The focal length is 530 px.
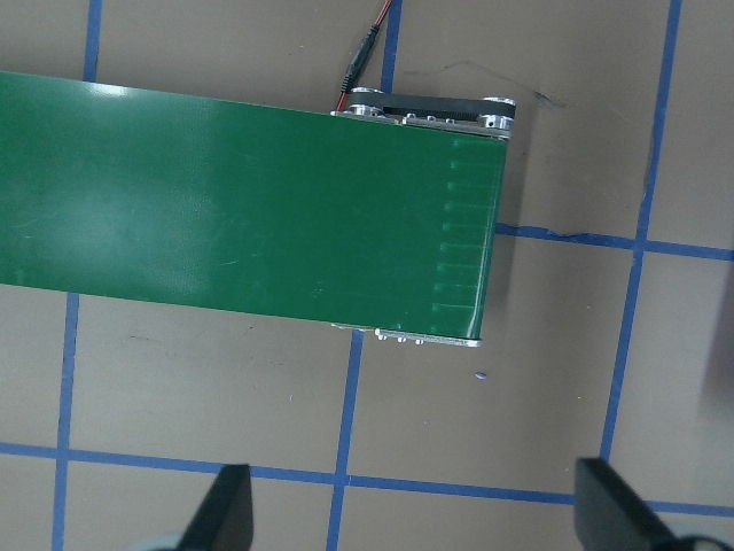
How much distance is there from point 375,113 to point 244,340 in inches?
8.71

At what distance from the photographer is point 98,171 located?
0.37m

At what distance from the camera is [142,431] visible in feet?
1.53

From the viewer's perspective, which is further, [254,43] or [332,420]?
[332,420]

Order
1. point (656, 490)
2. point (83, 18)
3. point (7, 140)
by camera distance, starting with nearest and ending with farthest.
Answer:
point (7, 140) → point (83, 18) → point (656, 490)

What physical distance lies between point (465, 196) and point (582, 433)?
25.7 cm

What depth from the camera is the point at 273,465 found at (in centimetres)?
47.6

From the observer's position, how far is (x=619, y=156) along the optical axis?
460 millimetres

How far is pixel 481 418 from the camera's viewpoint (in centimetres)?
48.0

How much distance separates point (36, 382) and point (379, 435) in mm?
303

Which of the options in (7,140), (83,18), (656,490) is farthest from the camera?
(656,490)

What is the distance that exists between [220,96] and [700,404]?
1.665ft

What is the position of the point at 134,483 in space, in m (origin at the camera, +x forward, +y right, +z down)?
(0.472, -0.211, 0.187)

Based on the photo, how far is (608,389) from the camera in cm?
48.3

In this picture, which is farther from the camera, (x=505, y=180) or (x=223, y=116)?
(x=505, y=180)

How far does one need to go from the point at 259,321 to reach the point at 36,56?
282 millimetres

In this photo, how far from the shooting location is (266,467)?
1.562 ft

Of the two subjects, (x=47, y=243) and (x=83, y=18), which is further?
(x=83, y=18)

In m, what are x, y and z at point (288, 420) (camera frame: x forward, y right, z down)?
(0.472, -0.074, 0.130)

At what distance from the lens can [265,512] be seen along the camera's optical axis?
1.577 feet

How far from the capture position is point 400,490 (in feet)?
1.59

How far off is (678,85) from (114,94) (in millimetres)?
454

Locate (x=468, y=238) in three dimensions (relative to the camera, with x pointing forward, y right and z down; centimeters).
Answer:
(39.1, 7.1, -2.7)
